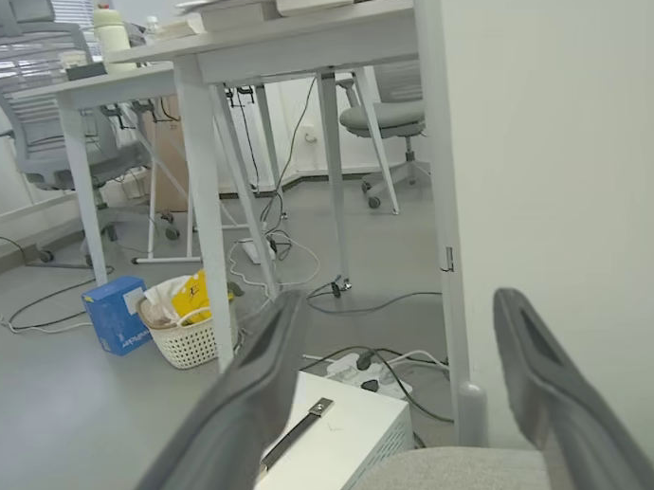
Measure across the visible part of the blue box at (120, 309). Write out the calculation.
True span ≈ 21.7 cm
Endpoints: (109, 282), (136, 347)
Span in the image = √((136 − 109)² + (347 − 282)²) = 70 px
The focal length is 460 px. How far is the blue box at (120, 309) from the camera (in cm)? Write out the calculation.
Distance from the camera = focal length × true span ÷ span in the image = 460 × 21.7 ÷ 70 = 142.6 cm
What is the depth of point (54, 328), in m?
1.69
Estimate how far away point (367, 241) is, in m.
2.07
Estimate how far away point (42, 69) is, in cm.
187.2
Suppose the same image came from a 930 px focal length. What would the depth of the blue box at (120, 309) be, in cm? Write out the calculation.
Distance from the camera = focal length × true span ÷ span in the image = 930 × 21.7 ÷ 70 = 288.3 cm
